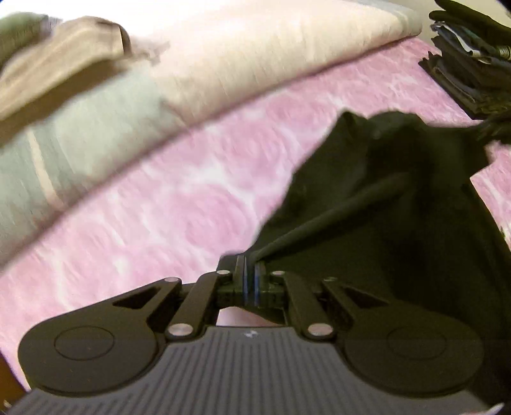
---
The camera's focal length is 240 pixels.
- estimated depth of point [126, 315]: 6.2 cm.
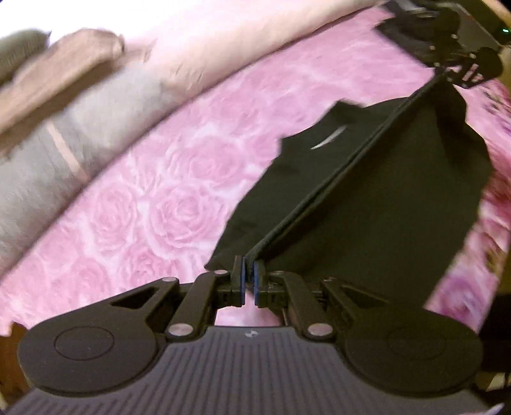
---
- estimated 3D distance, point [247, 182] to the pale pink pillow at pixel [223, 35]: 41.7 cm.
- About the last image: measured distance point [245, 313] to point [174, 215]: 19.9 cm.
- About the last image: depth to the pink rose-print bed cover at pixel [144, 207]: 40.8 cm.
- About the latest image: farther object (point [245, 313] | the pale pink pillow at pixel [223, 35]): The pale pink pillow at pixel [223, 35].
